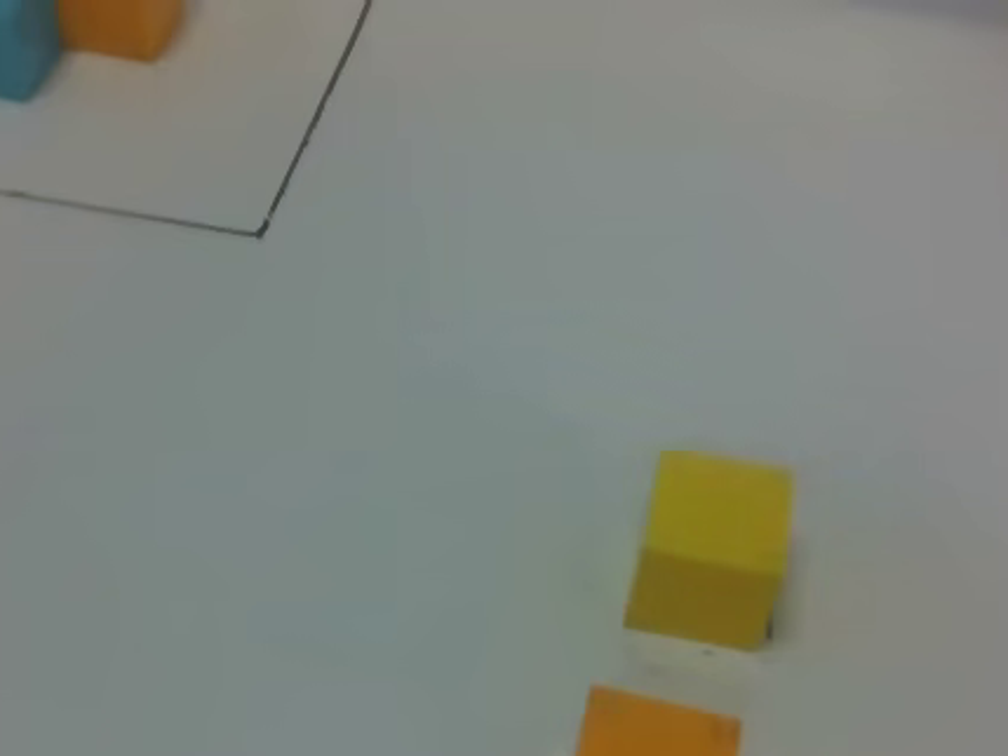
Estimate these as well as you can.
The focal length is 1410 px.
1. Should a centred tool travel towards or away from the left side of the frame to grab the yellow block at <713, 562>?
Away from.
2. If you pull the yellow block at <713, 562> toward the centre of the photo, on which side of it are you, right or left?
Left.
